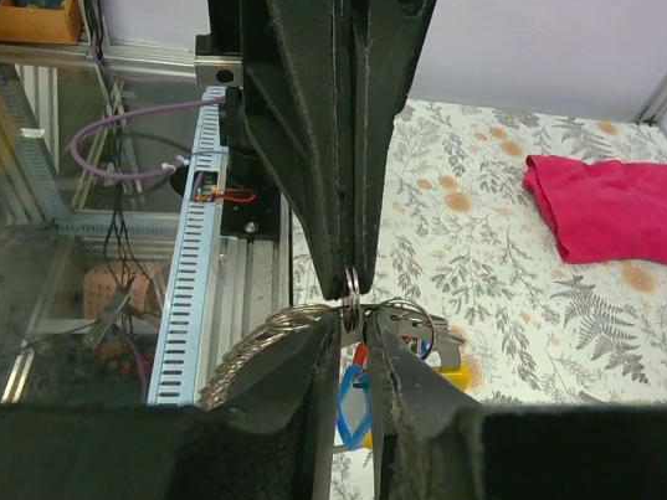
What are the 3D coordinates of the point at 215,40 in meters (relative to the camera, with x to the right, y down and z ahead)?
(-0.040, -0.072, 0.170)

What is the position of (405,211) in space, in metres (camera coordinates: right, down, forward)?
(0.097, -0.051, 0.652)

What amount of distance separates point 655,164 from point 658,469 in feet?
3.033

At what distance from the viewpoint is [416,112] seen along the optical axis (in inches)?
31.70

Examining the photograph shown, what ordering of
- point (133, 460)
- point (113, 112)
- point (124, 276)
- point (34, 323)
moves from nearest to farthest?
1. point (133, 460)
2. point (34, 323)
3. point (124, 276)
4. point (113, 112)

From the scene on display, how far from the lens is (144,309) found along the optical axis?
0.506m

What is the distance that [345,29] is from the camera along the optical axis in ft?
0.400

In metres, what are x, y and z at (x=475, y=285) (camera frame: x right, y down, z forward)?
(0.174, 0.044, 0.588)

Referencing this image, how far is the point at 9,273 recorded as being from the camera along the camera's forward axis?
1.677ft

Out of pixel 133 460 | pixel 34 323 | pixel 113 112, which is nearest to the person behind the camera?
pixel 133 460

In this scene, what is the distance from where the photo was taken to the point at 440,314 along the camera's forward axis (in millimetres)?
553

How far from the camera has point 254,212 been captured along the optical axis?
1.963 feet

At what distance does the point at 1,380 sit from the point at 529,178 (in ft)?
2.245

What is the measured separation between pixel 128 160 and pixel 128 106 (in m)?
0.125

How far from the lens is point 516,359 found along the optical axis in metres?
0.529

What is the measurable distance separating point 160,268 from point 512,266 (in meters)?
0.426

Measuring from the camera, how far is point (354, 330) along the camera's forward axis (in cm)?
14.1

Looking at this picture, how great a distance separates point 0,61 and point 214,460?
2.918ft

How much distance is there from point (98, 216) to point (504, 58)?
70.4cm

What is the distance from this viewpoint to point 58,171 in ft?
2.002

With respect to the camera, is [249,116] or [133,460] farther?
[249,116]

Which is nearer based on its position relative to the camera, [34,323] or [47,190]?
[34,323]

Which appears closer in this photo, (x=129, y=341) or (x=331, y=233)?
(x=331, y=233)
